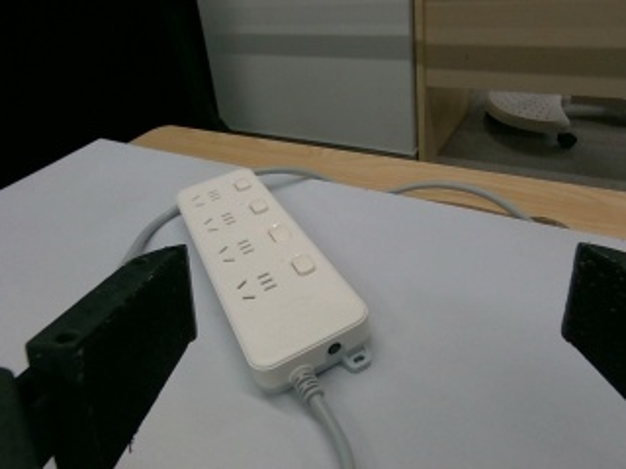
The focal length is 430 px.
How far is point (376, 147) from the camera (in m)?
1.623
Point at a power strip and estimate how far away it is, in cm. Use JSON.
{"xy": [294, 307], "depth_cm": 24.2}
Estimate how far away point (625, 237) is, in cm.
32.2
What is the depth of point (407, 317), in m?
0.263
